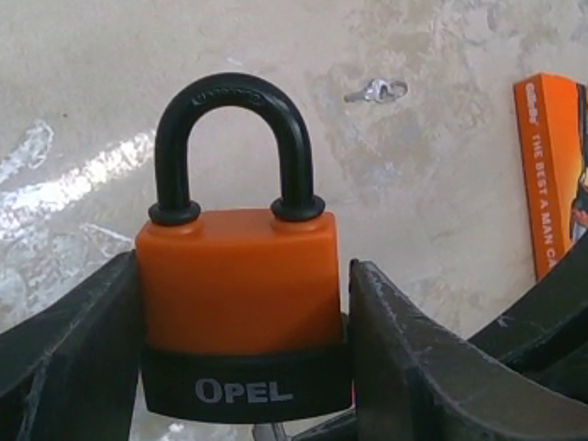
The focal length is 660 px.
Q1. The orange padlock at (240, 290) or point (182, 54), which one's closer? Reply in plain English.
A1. Out of point (182, 54) and the orange padlock at (240, 290), closest to the camera is the orange padlock at (240, 290).

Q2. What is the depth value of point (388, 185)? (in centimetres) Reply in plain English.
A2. Along the camera's viewing axis, point (388, 185) is 38.6 centimetres out.

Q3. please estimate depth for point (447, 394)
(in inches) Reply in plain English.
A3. Measured from the camera, point (447, 394) is 3.1 inches away.

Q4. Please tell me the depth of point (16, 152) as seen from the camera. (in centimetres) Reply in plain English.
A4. The distance between the lens and point (16, 152) is 27.8 centimetres.

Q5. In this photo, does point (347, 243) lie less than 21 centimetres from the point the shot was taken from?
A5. Nope

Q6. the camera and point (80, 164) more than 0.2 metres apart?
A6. Yep

